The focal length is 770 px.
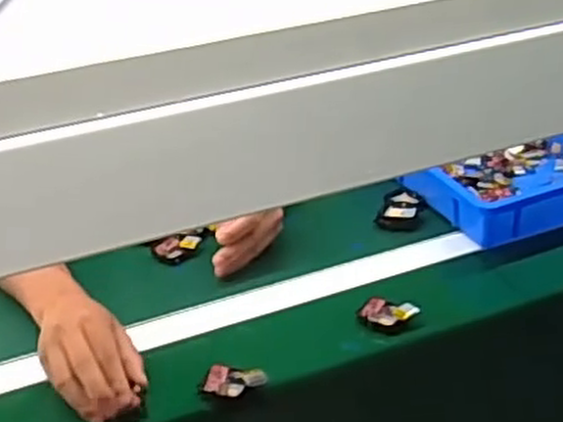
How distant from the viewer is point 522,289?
778 mm

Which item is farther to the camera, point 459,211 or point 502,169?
point 502,169

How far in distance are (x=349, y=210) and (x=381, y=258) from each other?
115mm

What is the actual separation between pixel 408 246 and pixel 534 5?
24.53 inches

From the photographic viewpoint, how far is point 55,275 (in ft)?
2.50

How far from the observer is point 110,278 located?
0.83 meters

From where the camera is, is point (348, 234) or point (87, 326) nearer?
point (87, 326)

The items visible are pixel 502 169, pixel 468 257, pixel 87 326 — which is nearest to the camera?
pixel 87 326

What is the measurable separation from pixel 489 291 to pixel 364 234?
0.16 metres

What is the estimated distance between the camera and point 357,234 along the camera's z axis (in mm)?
886

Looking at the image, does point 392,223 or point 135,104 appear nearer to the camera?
point 135,104

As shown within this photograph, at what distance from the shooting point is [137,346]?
72.6 centimetres

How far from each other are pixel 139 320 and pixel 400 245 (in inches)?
11.77

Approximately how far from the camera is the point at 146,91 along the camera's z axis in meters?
0.21

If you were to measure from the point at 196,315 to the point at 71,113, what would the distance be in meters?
0.58

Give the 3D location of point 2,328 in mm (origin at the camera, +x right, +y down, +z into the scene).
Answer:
(-318, 134, 873)

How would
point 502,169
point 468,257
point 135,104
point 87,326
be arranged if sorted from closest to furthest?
point 135,104
point 87,326
point 468,257
point 502,169

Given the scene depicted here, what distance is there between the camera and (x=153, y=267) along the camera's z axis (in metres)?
0.85

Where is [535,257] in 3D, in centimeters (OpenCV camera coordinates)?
(27.3, 5.0, 82.8)

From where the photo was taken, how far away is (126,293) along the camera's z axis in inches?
32.07

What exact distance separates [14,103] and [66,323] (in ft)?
1.64

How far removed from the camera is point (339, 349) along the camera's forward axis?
2.362ft

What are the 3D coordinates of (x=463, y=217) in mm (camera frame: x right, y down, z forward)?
(204, 8, 861)
